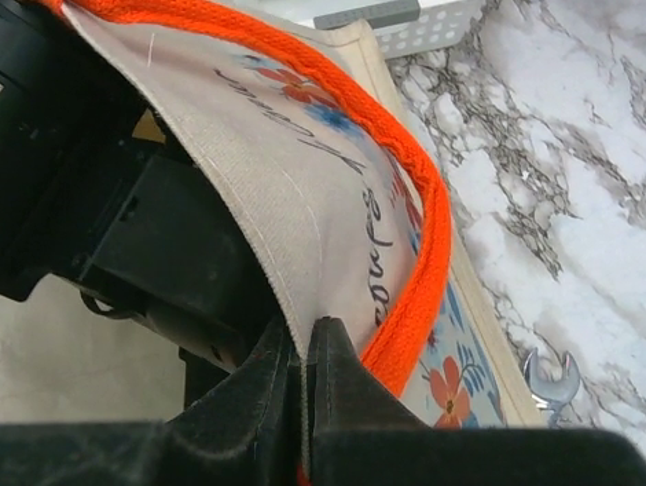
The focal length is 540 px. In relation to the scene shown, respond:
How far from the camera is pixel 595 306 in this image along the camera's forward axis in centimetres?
42.0

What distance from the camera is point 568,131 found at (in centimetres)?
46.2

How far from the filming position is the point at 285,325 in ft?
0.43

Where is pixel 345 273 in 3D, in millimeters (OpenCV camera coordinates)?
(7, 9, 159)

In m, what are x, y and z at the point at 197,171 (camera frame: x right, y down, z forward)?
(-0.037, -0.021, 0.160)

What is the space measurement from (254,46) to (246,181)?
88mm

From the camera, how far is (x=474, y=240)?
43.7cm

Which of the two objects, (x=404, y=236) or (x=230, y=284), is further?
(x=404, y=236)

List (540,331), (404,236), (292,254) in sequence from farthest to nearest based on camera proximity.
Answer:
(540,331) > (404,236) > (292,254)

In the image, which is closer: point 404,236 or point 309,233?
point 309,233

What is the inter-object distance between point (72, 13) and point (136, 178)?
4.9 centimetres

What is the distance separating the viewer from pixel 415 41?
0.46 meters

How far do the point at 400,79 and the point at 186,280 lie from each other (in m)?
0.38

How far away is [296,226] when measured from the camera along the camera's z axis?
14.1 centimetres

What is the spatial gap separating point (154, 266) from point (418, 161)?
127mm

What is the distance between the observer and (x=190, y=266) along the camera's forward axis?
14.6cm

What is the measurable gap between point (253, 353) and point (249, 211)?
1.40 inches

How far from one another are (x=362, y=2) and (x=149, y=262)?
0.42 m

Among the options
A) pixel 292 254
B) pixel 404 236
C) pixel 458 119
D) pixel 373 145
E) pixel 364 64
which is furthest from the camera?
pixel 458 119

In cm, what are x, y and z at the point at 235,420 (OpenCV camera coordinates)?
(-1.3, 2.6, 7.9)

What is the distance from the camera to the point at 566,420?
39.6 cm

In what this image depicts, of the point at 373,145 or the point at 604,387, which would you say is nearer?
the point at 373,145

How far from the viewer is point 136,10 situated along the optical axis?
16.8 cm
